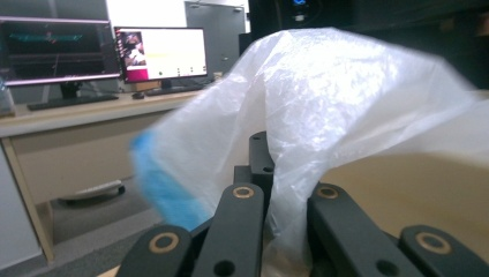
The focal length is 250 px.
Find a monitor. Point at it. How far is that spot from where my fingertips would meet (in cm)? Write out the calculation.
Where the fingertips would meet: at (266, 154), depth ≈ 11.4 cm
Monitor: at (162, 51), depth ≈ 168.2 cm
Forward = object depth - fingertip depth = 168.2 - 11.4 = 156.8 cm
Right of the fingertips ≈ -57.0 cm
Down from the fingertips ≈ -59.3 cm
Distance = √(forward² + right² + down²) = √(156.8² + (-57.0)² + (-59.3)²) = 177.1 cm
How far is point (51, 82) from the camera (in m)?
1.402
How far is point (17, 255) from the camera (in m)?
1.150
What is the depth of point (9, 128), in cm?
104.2
